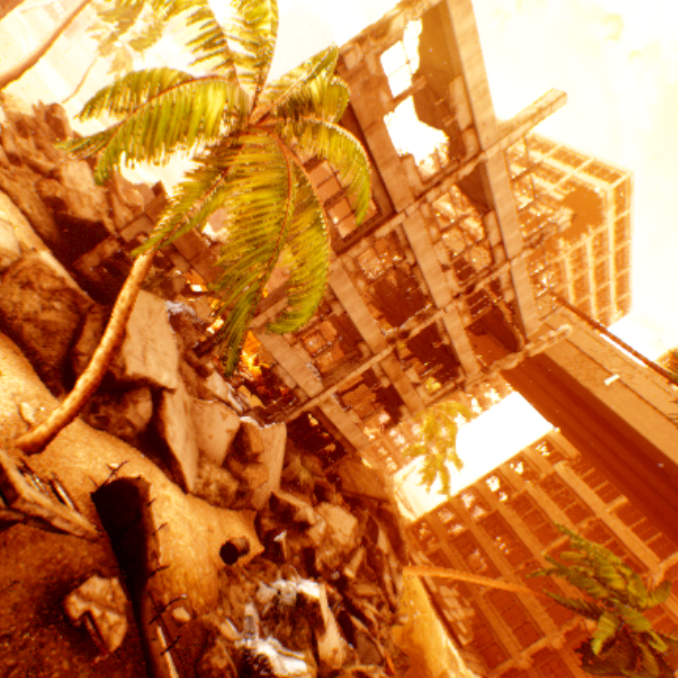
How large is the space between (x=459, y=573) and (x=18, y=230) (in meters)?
23.0

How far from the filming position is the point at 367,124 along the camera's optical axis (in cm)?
1394

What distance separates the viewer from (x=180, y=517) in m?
11.4

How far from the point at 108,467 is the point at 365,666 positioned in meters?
7.49

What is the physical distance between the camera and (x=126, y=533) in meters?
8.67

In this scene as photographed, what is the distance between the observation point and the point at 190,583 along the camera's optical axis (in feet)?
34.1

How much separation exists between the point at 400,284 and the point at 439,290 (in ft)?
19.6

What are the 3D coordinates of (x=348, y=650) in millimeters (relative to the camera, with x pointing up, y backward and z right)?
(-8253, -13134, 196)

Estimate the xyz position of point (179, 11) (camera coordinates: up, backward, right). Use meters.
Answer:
(4.59, -6.97, -2.27)

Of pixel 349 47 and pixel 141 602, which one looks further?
pixel 349 47

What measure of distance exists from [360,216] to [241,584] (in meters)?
9.08

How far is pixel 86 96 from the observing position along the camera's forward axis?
59.7 metres

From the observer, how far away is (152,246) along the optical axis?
7266mm

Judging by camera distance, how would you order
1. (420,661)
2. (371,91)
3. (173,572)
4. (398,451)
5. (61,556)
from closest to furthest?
(61,556), (173,572), (371,91), (420,661), (398,451)

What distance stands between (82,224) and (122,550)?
9.84 meters

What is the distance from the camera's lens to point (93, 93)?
61.5 meters

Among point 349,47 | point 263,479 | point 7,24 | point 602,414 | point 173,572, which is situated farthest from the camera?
point 7,24

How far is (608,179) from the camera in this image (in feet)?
202

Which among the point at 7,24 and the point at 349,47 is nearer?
the point at 349,47

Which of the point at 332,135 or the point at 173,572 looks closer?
the point at 332,135

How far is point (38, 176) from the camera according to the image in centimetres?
1634

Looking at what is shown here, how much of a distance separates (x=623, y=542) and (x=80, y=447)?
140ft

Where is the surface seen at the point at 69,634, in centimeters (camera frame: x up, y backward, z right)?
(-445, -709, -406)
